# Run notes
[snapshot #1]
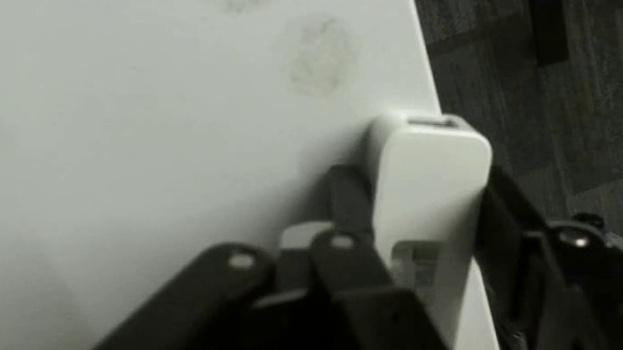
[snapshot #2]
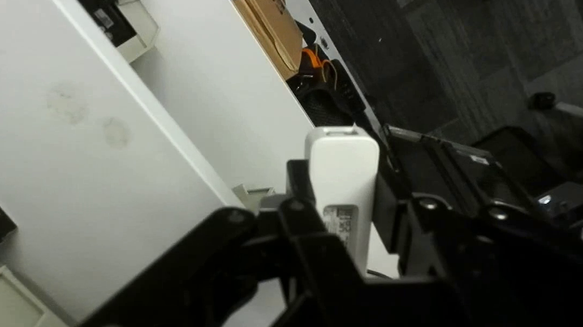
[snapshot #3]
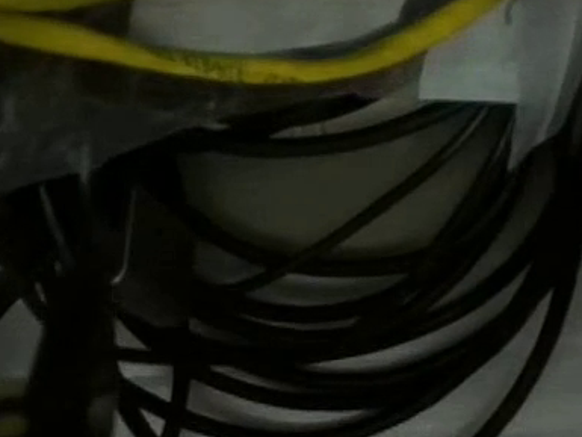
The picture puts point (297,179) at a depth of 36.3 centimetres.
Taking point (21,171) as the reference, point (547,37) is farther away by 6.8 centimetres.
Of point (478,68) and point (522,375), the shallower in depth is point (478,68).
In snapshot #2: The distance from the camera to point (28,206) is 25.0 centimetres.
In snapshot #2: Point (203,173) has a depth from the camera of 23.3 centimetres.
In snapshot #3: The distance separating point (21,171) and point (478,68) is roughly 14.1 centimetres.
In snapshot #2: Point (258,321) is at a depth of 28.3 centimetres.
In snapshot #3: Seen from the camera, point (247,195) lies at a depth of 36.4 centimetres.
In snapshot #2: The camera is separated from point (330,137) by 15.5 centimetres.
